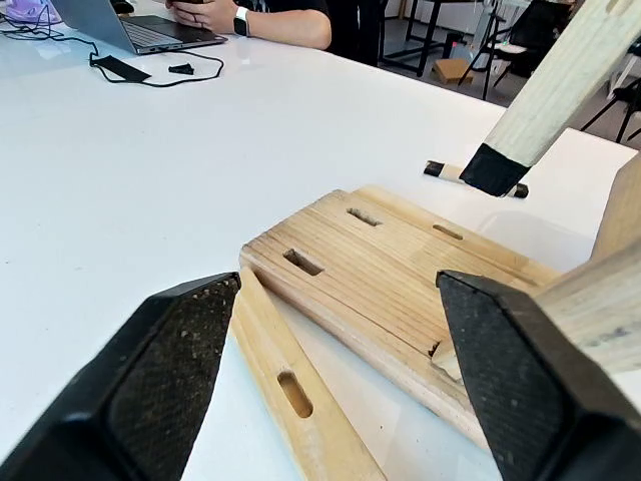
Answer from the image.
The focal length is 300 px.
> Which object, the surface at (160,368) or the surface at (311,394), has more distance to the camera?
I think the surface at (311,394).
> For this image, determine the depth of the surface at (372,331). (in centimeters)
It's roughly 19.4 centimeters from the lens.
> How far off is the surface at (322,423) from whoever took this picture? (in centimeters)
The depth is 15.5 centimeters.
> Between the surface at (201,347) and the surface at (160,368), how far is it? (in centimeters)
Best guess: 1.5 centimeters.
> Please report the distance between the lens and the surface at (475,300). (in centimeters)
I'd estimate 7.6 centimeters.
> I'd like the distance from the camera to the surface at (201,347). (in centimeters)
That's 7.6 centimeters.
